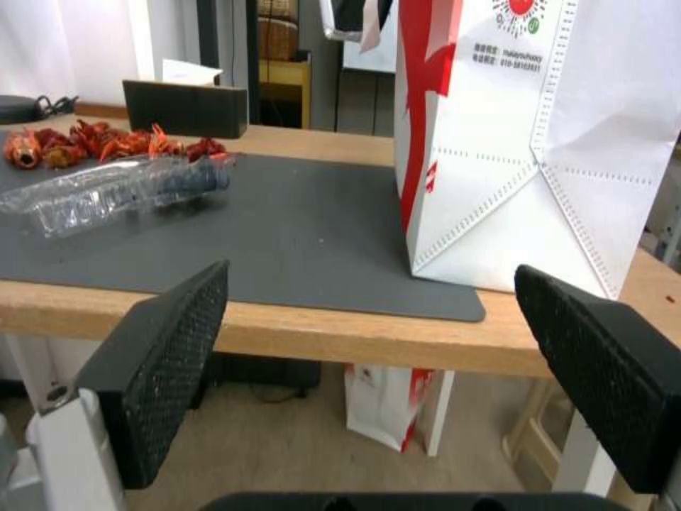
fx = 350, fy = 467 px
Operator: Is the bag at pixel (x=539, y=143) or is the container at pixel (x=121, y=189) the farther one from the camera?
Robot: the container
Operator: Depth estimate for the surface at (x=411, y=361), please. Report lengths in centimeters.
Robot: 30.8 centimeters
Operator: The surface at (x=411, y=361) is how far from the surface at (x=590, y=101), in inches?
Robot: 9.1 inches
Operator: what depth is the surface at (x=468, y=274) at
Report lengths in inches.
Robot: 14.5 inches
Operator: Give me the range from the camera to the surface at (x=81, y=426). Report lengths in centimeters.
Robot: 6.2 centimeters
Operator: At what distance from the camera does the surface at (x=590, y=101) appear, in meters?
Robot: 0.299 meters
